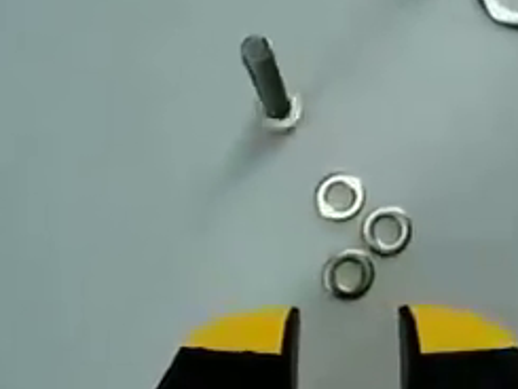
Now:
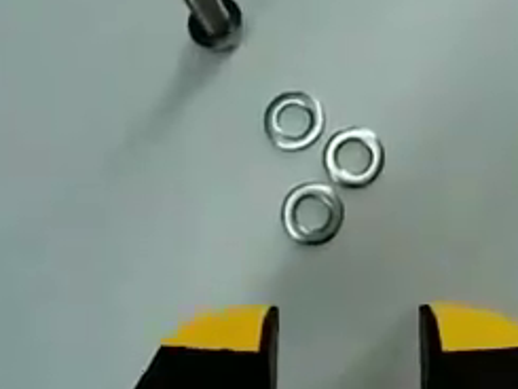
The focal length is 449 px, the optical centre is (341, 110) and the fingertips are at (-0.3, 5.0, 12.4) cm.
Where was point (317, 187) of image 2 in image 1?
[354, 251]
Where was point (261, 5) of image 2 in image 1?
[318, 91]
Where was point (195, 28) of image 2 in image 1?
[260, 110]
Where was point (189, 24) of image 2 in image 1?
[254, 106]
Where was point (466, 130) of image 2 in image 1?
[481, 211]
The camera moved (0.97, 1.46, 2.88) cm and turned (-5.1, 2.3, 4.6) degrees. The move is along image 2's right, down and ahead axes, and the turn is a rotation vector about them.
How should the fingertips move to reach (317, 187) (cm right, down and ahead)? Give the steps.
Same point in image 1: (354, 251)
Lens distortion: too large to triangulate
Estimated depth: about 13.9 cm
Right of the camera = (x - centre x) * depth / focal length = (317 - 341) * 13.9 / 449 = -0.7 cm
Down from the camera = (y - centre y) * depth / focal length = (187 - 110) * 13.9 / 449 = 2.4 cm
Offset = (right, down, depth) - fingertips = (-0.7, 2.4, 13.9) - (-0.3, 5.0, 12.4) = (-0.4, -2.6, 1.5) cm
Is that point where the fingertips would close? no
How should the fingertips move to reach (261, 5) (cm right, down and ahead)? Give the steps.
Same point in image 1: (318, 91)
Lens distortion: too large to triangulate
Estimated depth: about 15.3 cm
Right of the camera = (x - centre x) * depth / focal length = (261 - 341) * 15.3 / 449 = -2.7 cm
Down from the camera = (y - centre y) * depth / focal length = (5 - 110) * 15.3 / 449 = -3.6 cm
Offset = (right, down, depth) - fingertips = (-2.7, -3.6, 15.3) - (-0.3, 5.0, 12.4) = (-2.4, -8.6, 2.9) cm
Is that point where the fingertips would close? no
